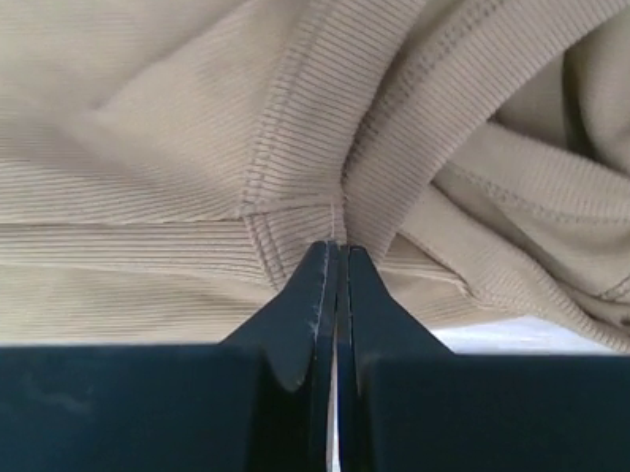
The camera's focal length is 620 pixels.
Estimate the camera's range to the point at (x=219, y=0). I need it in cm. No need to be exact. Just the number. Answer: 18
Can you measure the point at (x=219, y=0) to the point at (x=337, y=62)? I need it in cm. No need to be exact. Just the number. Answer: 5
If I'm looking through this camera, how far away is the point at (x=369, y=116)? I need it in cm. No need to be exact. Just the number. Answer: 16
